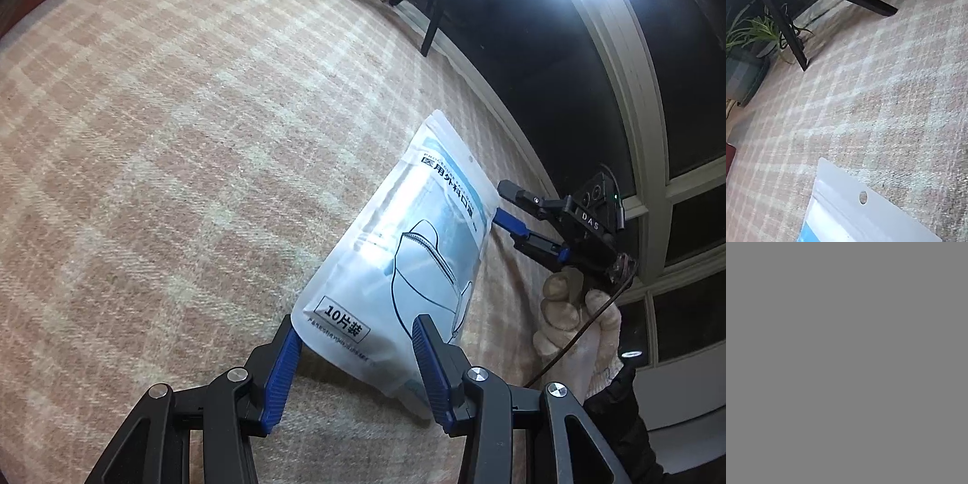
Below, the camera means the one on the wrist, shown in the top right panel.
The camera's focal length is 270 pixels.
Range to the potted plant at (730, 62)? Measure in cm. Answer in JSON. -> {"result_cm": 60.2}
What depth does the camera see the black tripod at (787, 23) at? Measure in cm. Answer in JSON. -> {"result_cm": 35.3}
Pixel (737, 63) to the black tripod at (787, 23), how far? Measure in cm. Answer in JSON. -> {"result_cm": 31.9}
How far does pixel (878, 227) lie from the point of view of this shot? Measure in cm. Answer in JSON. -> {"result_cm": 13.0}
